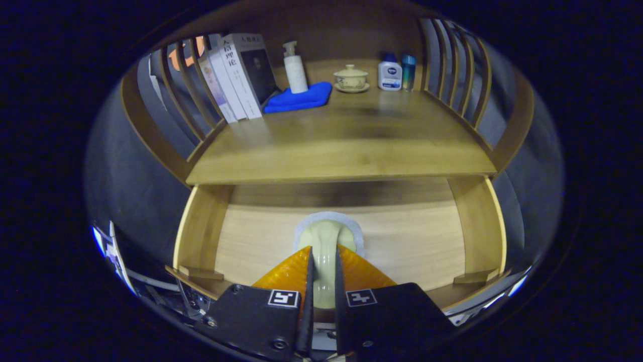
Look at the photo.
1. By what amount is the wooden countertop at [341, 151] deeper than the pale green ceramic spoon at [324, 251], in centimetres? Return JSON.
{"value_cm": 8.0}
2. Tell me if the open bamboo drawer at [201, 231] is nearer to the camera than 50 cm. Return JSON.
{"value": true}
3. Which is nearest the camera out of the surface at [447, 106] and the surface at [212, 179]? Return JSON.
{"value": "surface at [212, 179]"}
